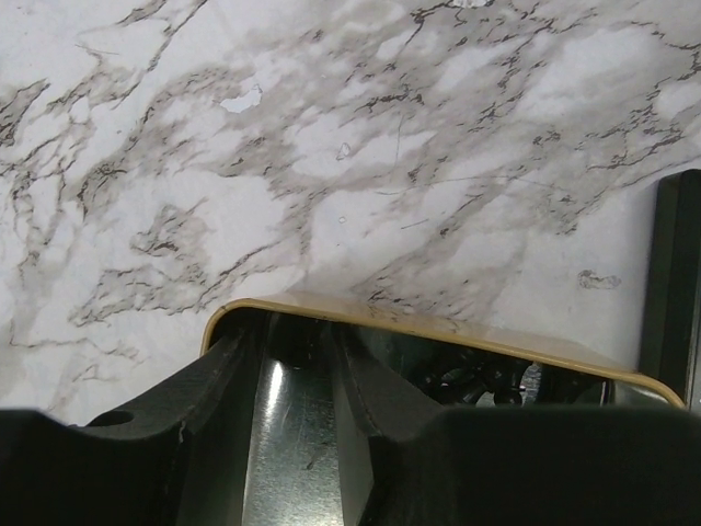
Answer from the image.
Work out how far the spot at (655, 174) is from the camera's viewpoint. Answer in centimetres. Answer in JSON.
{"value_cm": 15.4}
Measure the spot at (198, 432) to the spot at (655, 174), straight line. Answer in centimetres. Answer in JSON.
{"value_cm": 15.4}
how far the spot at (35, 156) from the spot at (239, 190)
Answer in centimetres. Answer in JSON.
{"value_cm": 9.4}
